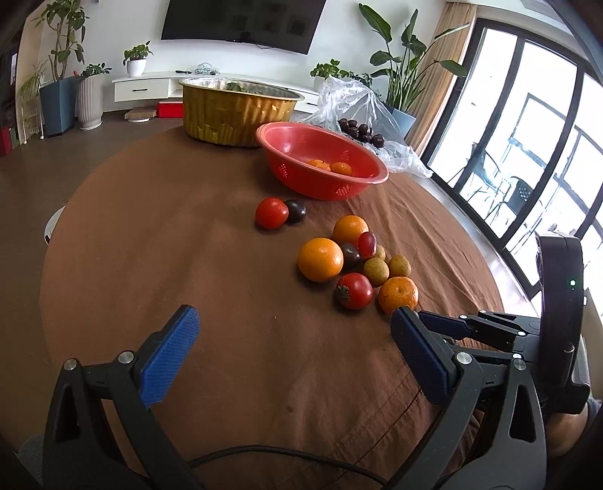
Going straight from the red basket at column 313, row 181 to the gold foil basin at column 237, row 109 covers 18 cm.
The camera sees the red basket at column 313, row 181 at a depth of 26 cm.
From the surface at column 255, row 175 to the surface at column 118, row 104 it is 236 cm.
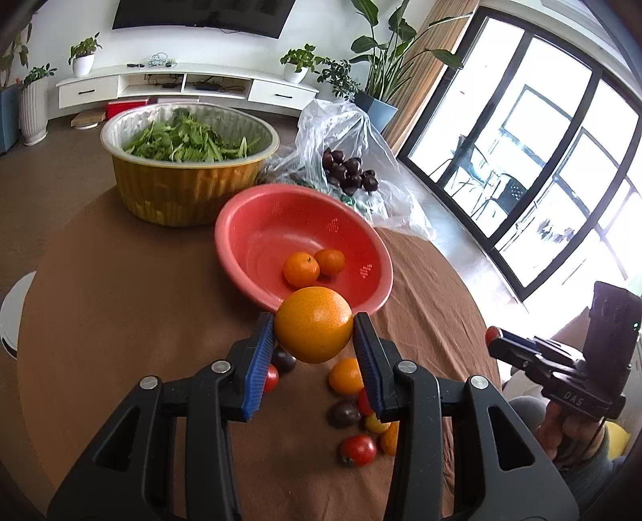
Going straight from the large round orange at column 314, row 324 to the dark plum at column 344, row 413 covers 13 cm.
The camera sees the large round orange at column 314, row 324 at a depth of 11 cm.
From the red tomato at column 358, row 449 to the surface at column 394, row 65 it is 233 cm.
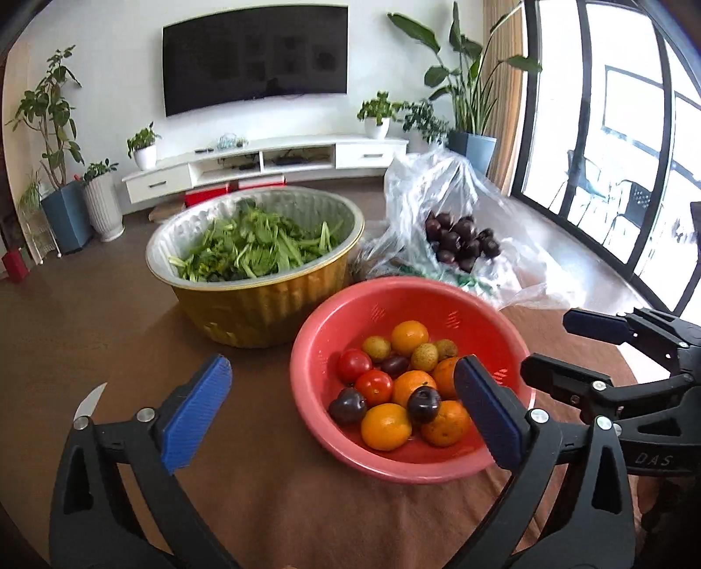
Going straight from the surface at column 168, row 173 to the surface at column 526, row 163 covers 293 cm.
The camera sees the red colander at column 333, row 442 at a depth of 14 cm.
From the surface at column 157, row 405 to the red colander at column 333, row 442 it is 19 cm.
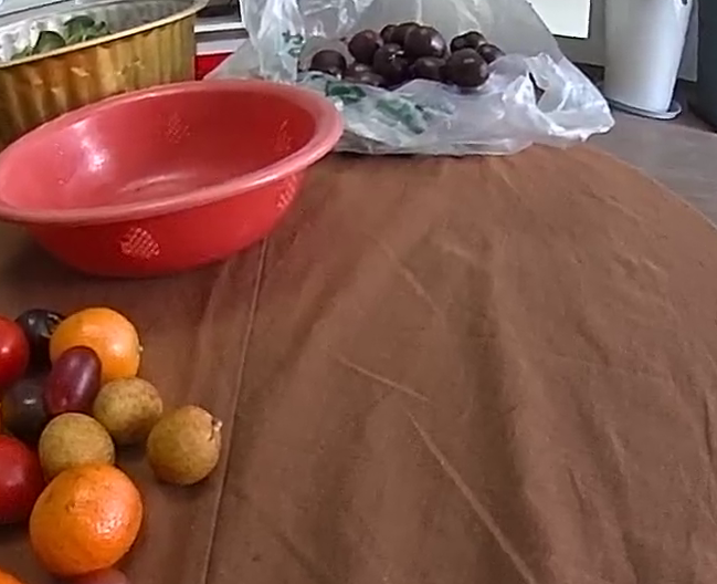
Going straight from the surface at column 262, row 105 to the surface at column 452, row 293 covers 18 cm.
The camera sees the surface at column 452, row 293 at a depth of 32 cm.
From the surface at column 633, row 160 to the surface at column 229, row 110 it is 157 cm.
